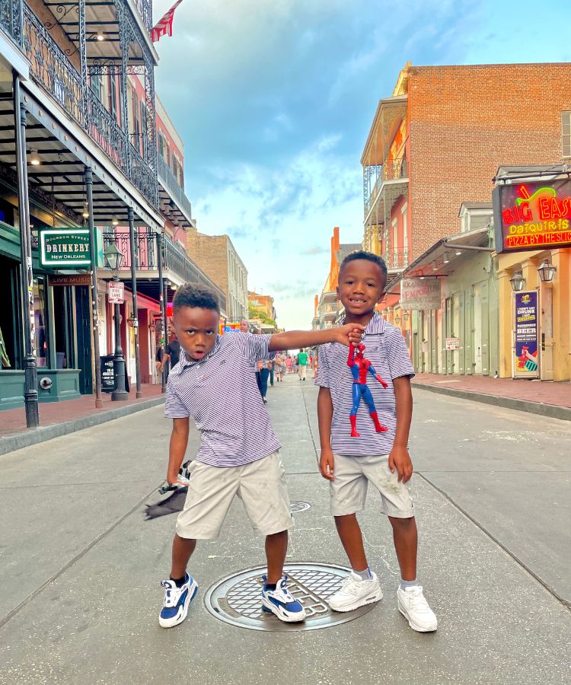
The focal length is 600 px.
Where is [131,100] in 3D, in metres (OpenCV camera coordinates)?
(-5.89, -9.27, 23.00)

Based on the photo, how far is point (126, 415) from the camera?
40.4 feet

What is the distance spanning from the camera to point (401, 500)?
8.03 feet

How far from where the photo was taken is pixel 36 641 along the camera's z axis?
2.44m

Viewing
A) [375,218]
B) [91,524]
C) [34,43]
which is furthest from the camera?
[375,218]

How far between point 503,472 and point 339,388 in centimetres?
363

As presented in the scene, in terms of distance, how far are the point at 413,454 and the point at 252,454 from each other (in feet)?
14.8

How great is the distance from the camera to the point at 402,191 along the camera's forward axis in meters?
31.2

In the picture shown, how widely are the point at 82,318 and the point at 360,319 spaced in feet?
56.1

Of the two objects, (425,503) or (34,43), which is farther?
(34,43)

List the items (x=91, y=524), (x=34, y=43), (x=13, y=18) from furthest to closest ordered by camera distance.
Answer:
1. (x=34, y=43)
2. (x=13, y=18)
3. (x=91, y=524)

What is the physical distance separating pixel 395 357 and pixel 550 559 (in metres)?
1.60

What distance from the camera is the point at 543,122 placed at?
28625mm

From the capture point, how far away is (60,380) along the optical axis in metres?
14.9

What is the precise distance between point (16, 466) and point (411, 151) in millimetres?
26287

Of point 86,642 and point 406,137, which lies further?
point 406,137

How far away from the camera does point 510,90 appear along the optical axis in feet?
94.2

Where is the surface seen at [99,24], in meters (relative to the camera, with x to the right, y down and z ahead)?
(-4.69, -8.02, 15.17)

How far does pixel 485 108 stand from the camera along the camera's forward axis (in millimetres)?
28750

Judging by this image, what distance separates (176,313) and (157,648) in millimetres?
1317

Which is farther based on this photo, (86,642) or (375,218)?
(375,218)

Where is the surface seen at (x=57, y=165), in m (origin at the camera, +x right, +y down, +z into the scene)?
(-5.01, -3.89, 13.21)

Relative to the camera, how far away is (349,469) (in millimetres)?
2539
